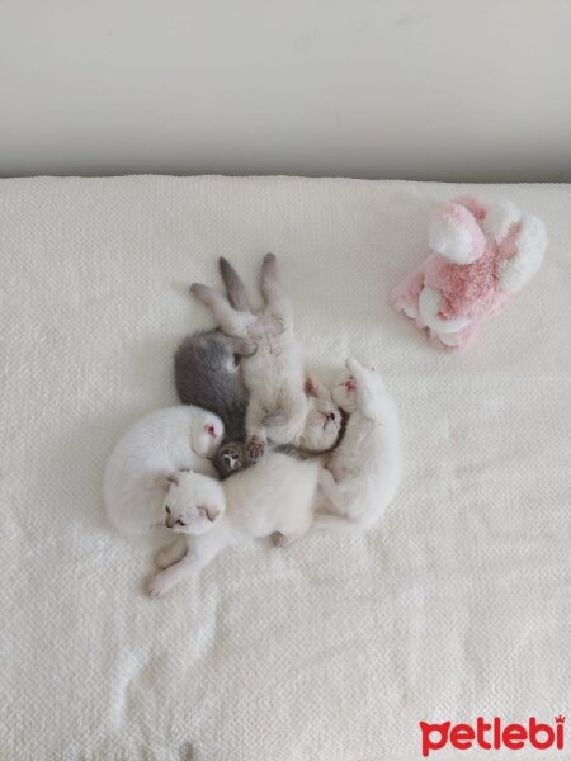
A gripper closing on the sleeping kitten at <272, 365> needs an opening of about 61 mm.
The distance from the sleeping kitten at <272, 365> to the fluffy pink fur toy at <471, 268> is 224 mm.
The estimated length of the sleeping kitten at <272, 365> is 213 mm.
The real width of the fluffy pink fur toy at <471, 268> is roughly 107 mm.
